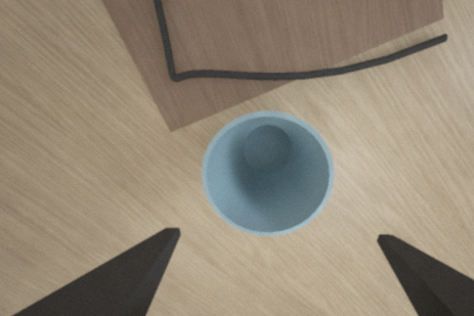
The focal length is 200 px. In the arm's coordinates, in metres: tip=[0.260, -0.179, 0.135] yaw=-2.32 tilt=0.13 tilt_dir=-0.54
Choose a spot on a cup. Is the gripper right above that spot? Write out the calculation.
Cup: at (267, 173)
Spot straight below the gripper: (273, 161)
Gap right in the picture: about -0.005 m
Gap up in the picture: about -0.013 m
Picture right, in the arm's axes = (cos(yaw), sin(yaw)) = (cos(-2.32), sin(-2.32)) = (-0.681, -0.732)
Picture up, in the arm's axes = (-sin(yaw), cos(yaw)) = (0.732, -0.681)
Move = gap right * picture right + gap up * picture up = -0.005 * (-0.681, -0.732) + (-0.013) * (0.732, -0.681) = (-0.006, 0.013) m
Goal = tip + move = (0.260, -0.179) + (-0.006, 0.013) = (0.254, -0.166) m
Length of the move = sqrt((-0.006)^2 + 0.013^2) = 0.014 m
Lined up (within 0.02 m)? 0.014 < 0.02, so yes
